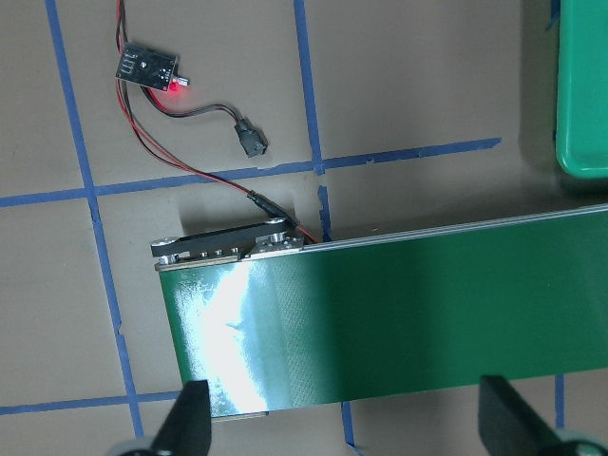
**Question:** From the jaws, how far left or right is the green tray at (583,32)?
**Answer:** right by 25.3 centimetres

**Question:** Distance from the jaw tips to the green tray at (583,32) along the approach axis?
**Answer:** about 29.1 centimetres

